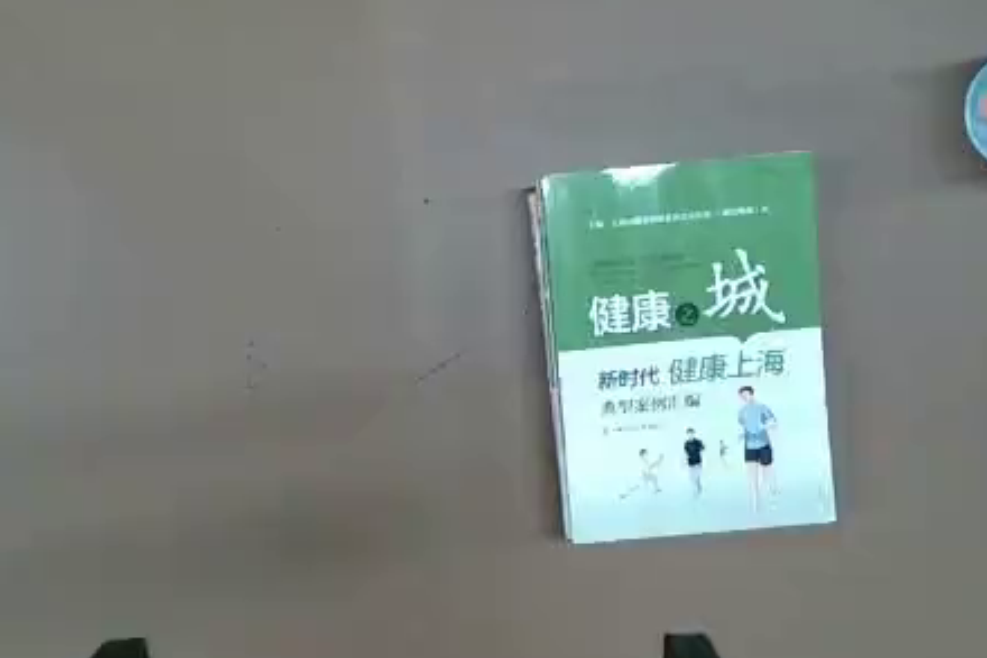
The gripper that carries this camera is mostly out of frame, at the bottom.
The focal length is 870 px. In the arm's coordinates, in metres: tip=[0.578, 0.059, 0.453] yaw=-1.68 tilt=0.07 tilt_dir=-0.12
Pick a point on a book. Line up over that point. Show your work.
Book: pixel (676, 270)
Where the gripper would land: (452, 383)
Offset right in the image ≈ 0.144 m
Offset up in the image ≈ 0.075 m
Image right, in the arm's axes = (cos(yaw), sin(yaw)) = (cos(-1.68), sin(-1.68)) = (-0.109, -0.994)
Image up, in the arm's axes = (-sin(yaw), cos(yaw)) = (0.994, -0.109)
Move = offset right × image right + offset up × image up = 0.144 × (-0.109, -0.994) + 0.075 × (0.994, -0.109) = (0.059, -0.151) m
New position = tip + move = (0.578, 0.059) + (0.059, -0.151) = (0.637, -0.092) m
Length of the move = √(0.059² + (-0.151)²) = 0.162 m
Already lined up (within 0.02 m)? 0.162 ≥ 0.02, so no
